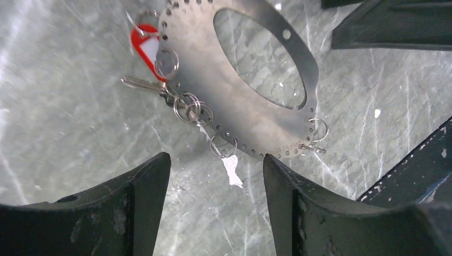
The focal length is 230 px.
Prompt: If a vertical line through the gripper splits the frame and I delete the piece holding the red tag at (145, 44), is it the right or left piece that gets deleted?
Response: left

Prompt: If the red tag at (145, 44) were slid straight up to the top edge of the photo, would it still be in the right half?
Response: no

